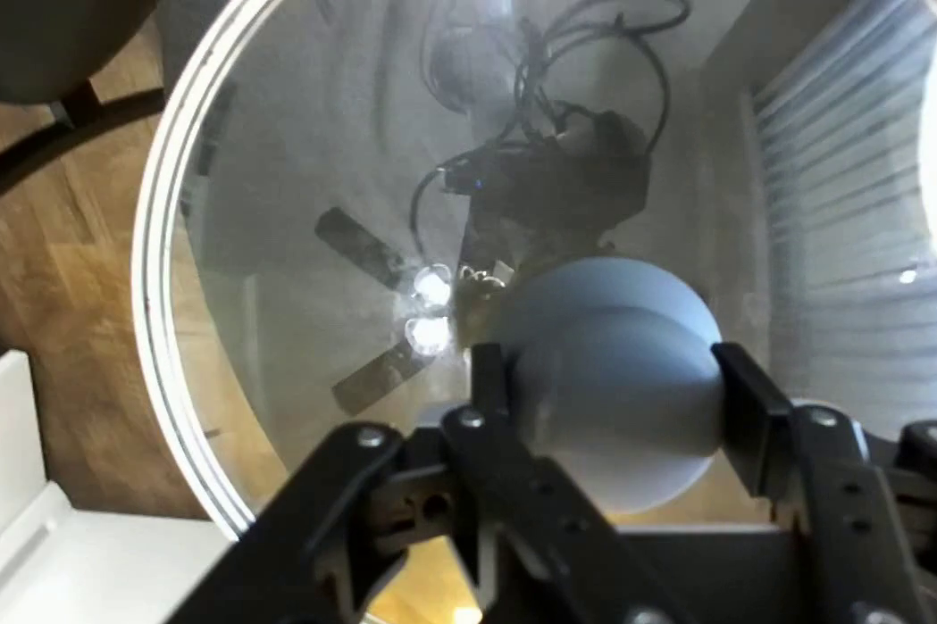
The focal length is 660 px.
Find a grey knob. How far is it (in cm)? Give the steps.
Pixel: (619, 428)
Edges: (575, 260), (661, 504)
Apparent size = √((661 − 575)² + (504 − 260)²) = 259 px
True size ≈ 5.9 cm
Depth = focal length × true size / apparent size = 660 × 5.9 / 259 = 15.0 cm
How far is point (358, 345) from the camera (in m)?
0.208
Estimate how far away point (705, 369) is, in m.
0.142
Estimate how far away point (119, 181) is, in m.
1.264
